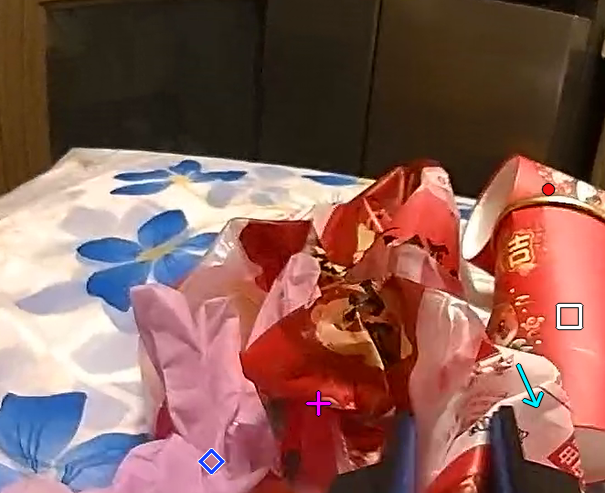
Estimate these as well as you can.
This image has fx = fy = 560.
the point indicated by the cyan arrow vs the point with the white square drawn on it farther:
the point with the white square drawn on it
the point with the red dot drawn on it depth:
19.9 centimetres
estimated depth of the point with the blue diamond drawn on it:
14.3 centimetres
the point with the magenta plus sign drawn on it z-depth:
12.8 centimetres
